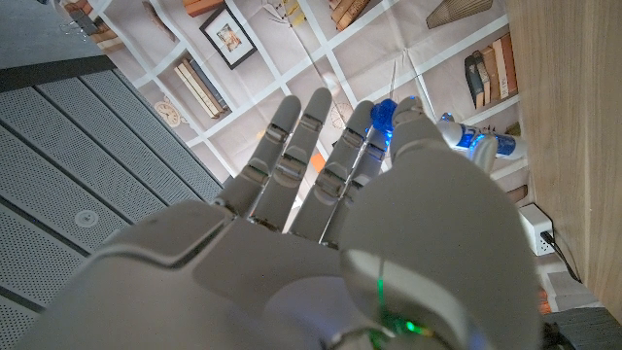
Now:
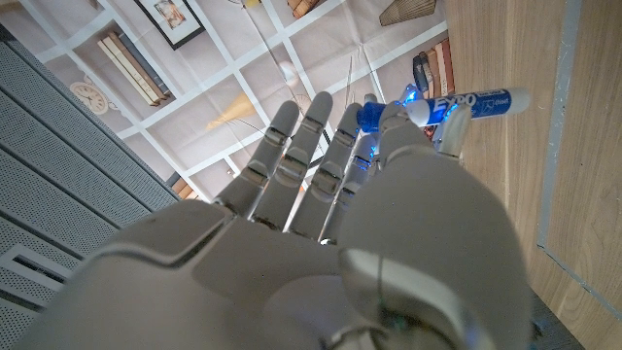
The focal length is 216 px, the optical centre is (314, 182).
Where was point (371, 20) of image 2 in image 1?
[417, 24]
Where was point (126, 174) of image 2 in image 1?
[192, 174]
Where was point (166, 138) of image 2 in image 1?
[224, 146]
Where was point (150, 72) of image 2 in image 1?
[212, 90]
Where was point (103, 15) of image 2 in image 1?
[179, 45]
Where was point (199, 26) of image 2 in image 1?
[252, 47]
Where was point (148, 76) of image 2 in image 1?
[210, 93]
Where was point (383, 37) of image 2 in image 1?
[430, 40]
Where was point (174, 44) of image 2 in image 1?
[231, 64]
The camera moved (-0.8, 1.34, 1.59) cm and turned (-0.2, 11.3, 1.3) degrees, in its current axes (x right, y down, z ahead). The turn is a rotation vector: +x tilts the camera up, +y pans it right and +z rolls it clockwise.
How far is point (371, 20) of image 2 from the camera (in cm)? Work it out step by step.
Same point in image 1: (417, 24)
Lens distortion: small, but non-square pixels can throw off triangulation
Depth by eye ~ 48.2 cm
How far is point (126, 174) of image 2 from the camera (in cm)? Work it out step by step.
Same point in image 1: (192, 174)
Lens distortion: small
With the camera's turn undone = (192, 174) rotated by (0.2, -11.3, -1.3) degrees = (128, 176)
Parallax in x = 128 - 126 = 2 px, too small to triangulate
Depth by eye ~ 126.9 cm
